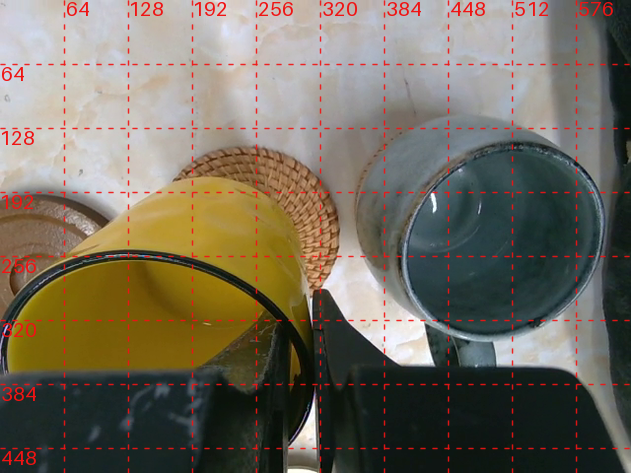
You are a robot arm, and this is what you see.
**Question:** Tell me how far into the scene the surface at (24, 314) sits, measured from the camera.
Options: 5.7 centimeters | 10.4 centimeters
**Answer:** 10.4 centimeters

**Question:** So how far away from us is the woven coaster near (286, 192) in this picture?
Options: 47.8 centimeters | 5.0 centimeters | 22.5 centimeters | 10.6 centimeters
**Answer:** 22.5 centimeters

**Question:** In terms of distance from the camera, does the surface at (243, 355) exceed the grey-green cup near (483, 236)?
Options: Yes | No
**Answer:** No

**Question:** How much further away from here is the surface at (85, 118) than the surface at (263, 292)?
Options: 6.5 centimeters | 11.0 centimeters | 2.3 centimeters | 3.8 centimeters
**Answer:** 11.0 centimeters

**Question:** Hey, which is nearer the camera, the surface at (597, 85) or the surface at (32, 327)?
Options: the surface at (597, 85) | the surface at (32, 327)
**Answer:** the surface at (32, 327)

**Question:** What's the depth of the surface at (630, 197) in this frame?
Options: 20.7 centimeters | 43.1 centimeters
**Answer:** 20.7 centimeters

